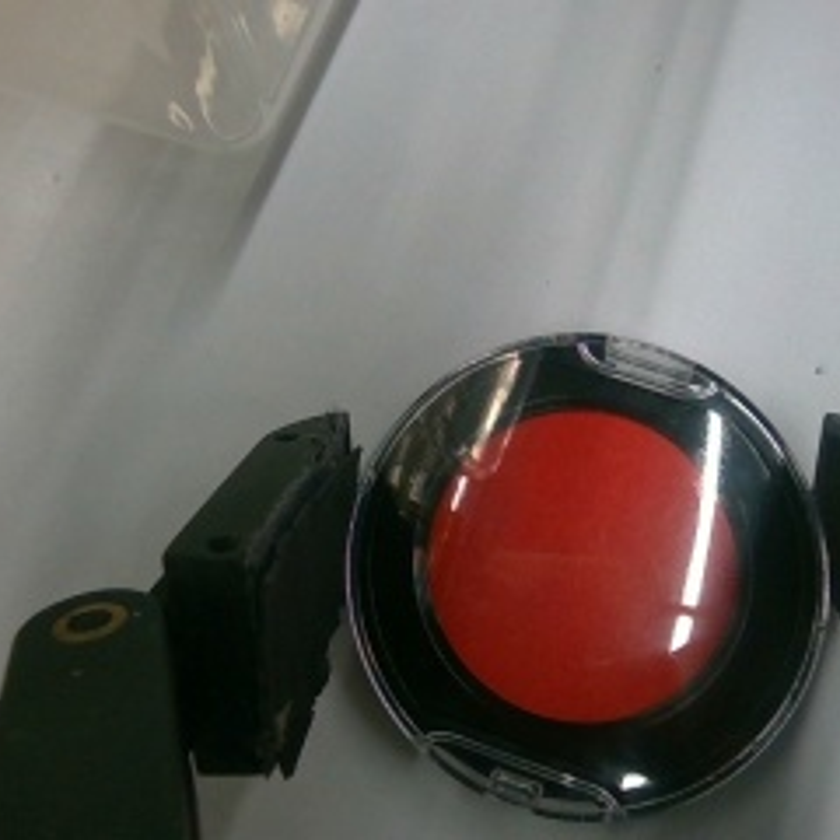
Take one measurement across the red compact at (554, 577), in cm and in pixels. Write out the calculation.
True span ≈ 5.3 cm
Endpoints: (351, 577), (824, 577)
Span in pixels = 824 − 351 = 473 px
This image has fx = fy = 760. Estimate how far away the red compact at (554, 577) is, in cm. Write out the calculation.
Distance from the camera = focal length × true span ÷ span in pixels = 760 × 5.3 ÷ 473 = 8.5 cm
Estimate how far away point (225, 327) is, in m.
0.12
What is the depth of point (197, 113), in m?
0.13
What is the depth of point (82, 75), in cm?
13.3
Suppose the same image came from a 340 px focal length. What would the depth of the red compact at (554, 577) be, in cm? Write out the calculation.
Distance from the camera = focal length × true span ÷ span in pixels = 340 × 5.3 ÷ 473 = 3.8 cm
